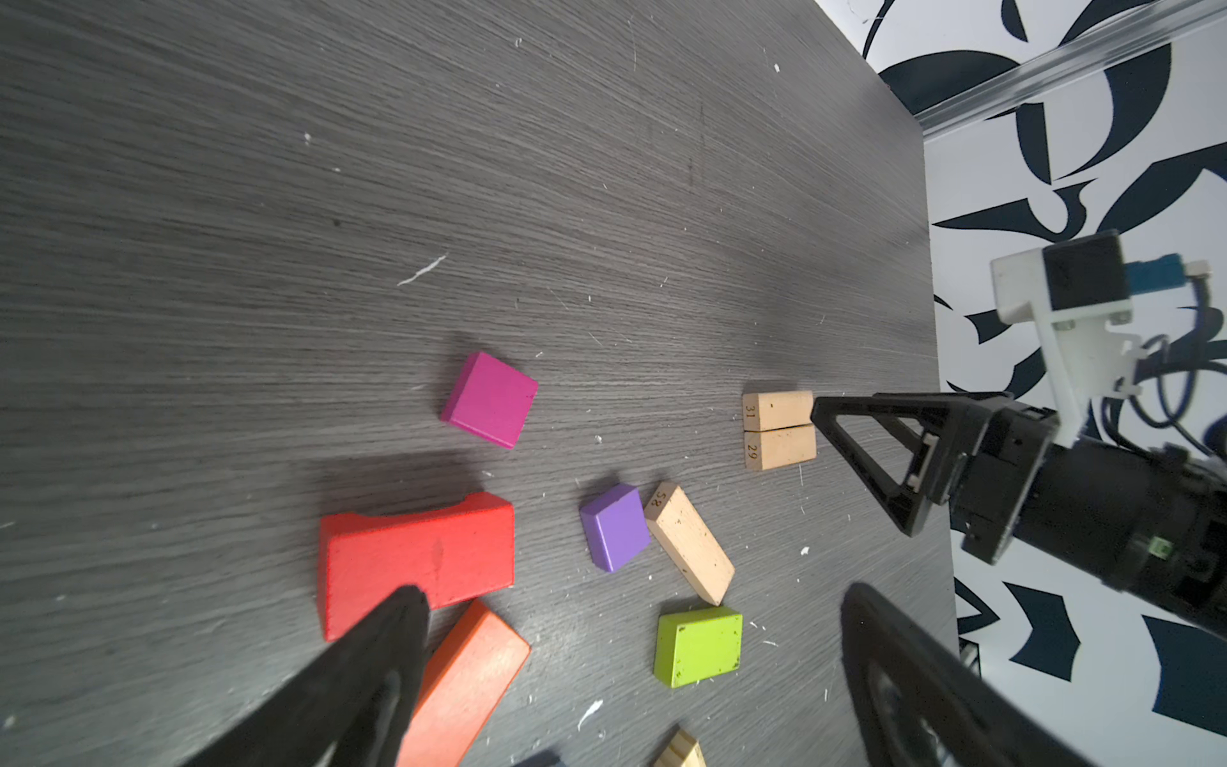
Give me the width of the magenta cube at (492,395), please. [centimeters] approx. 3.2 cm
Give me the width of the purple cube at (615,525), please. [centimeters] approx. 3.2 cm
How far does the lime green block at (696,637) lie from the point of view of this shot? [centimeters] approx. 24.6 cm
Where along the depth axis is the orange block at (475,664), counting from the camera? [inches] approx. 6.6 in
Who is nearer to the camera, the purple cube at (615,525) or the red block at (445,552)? the red block
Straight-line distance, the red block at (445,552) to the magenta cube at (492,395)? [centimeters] approx. 5.8 cm
